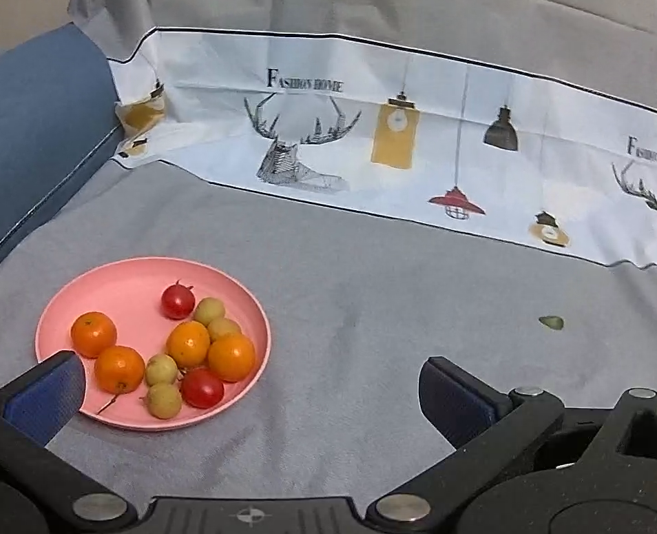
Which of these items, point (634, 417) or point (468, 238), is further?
point (468, 238)

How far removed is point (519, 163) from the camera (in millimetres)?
744

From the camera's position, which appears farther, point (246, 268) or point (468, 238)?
point (468, 238)

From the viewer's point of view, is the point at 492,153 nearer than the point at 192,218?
No

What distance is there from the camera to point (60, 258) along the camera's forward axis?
0.469 m

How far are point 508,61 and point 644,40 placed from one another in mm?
263

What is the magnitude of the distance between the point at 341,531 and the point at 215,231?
0.540m

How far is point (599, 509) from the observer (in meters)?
0.056

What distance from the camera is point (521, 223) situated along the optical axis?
676 mm

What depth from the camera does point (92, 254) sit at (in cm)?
49.0

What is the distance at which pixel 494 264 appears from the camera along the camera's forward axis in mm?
599

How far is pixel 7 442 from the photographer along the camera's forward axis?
0.065 m

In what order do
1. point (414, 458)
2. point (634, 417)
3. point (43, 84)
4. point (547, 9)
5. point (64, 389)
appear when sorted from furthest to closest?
point (547, 9) → point (43, 84) → point (414, 458) → point (64, 389) → point (634, 417)

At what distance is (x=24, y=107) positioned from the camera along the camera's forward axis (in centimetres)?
48.0

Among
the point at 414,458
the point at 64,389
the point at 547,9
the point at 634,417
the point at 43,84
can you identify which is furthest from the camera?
the point at 547,9

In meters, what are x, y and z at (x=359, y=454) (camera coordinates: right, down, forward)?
(0.027, 0.142, 0.374)

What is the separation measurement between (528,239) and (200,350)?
1.497ft

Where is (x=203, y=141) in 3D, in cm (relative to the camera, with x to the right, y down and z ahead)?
(-18.1, -18.3, 72.3)

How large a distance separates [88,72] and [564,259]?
2.223 feet

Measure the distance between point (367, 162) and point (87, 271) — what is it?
427 millimetres

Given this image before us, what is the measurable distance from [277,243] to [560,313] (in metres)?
0.332

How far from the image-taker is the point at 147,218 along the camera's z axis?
56.4 cm

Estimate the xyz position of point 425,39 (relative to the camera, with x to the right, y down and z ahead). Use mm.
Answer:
(152, -330, 701)
